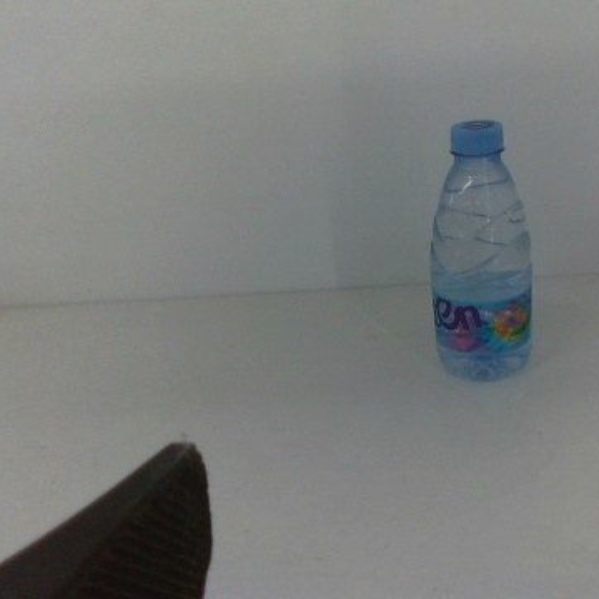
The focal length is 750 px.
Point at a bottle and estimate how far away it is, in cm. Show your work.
Location: (481, 242)
Endpoints: (481, 120), (481, 380)
Apparent span = 380 − 120 = 260 px
True span ≈ 16.6 cm
Depth = focal length × true span ÷ apparent span = 750 × 16.6 ÷ 260 = 47.9 cm
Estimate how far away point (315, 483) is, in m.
0.426
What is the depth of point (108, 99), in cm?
58.9
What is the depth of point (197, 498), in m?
0.112
